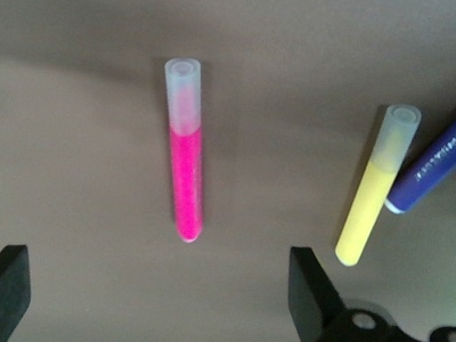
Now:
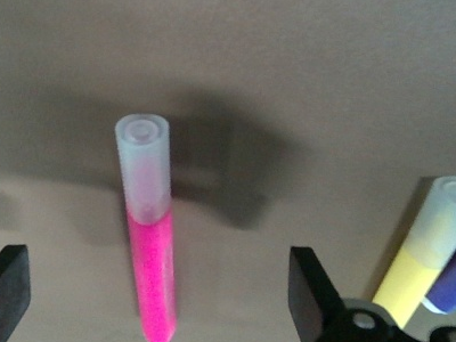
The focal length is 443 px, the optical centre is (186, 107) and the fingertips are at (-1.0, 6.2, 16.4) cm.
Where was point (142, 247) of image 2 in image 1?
[179, 154]
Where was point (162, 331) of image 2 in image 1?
[192, 226]
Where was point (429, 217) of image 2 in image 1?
[385, 135]
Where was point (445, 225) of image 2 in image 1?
[396, 139]
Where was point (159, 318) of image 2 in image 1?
[190, 214]
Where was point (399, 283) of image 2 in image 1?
[368, 188]
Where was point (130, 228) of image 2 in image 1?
[171, 137]
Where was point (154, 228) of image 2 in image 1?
[189, 139]
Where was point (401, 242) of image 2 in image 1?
[369, 156]
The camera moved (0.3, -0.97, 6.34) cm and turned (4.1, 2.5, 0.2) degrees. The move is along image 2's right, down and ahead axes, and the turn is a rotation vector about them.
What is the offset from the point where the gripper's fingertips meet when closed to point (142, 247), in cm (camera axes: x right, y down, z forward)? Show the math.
Match in image 1: (179, 154)
Lens distortion: small
With the camera's turn undone = (179, 154) rotated by (-4.1, -2.5, -0.2) degrees = (160, 187)
Disparity in y = 187 - 247 = -60 px
Pixels from centre = 187 - 107 = 80 px
Depth = (focal length * move down - pixels from centre * move ahead) / disparity = (443 * (-0.97) - 80 * 6.34) / (-60) = (-429.71 - 507.2) / (-60) = -936.91 / (-60) = 15.6 cm
Right of the camera = (x - centre x) * depth / focal length = (142 - 186) * 15.6 / 443 = -1.5 cm
Down from the camera = (y - centre y) * depth / focal length = (247 - 107) * 15.6 / 443 = 4.9 cm
Offset = (right, down, depth) - fingertips = (-1.5, 4.9, 15.6) - (-1.0, 6.2, 16.4) = (-0.5, -1.3, -0.8) cm
Between the fingers? maybe
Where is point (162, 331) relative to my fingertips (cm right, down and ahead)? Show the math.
Match in image 1: (192, 226)
Lens distortion: small
With the camera's turn undone = (192, 226) rotated by (-4.1, -2.5, -0.2) degrees = (173, 261)
Disparity in y = 261 - 331 = -70 px
Pixels from centre = 261 - 107 = 154 px
Depth = (focal length * move down - pixels from centre * move ahead) / disparity = (443 * (-0.97) - 154 * 6.34) / (-70) = (-429.71 - 976.36) / (-70) = -1406.07 / (-70) = 20.1 cm
Right of the camera = (x - centre x) * depth / focal length = (162 - 186) * 20.1 / 443 = -1.1 cm
Down from the camera = (y - centre y) * depth / focal length = (331 - 107) * 20.1 / 443 = 10.2 cm
Offset = (right, down, depth) - fingertips = (-1.1, 10.2, 20.1) - (-1.0, 6.2, 16.4) = (-0.1, 4.0, 3.7) cm
Between the fingers? no
